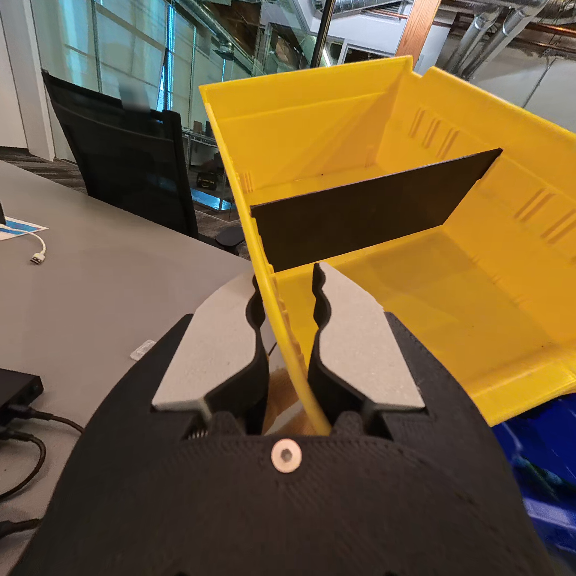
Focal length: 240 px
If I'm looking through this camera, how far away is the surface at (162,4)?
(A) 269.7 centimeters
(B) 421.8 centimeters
(B) 421.8 centimeters
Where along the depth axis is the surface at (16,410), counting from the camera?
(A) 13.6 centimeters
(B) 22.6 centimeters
(B) 22.6 centimeters
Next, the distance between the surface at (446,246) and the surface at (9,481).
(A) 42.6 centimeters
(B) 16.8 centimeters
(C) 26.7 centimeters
(A) 42.6 centimeters
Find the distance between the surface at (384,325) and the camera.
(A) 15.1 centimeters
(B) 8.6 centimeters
(B) 8.6 centimeters
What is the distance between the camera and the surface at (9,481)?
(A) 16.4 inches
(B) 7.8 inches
(B) 7.8 inches
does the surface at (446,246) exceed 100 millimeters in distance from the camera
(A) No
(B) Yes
(B) Yes
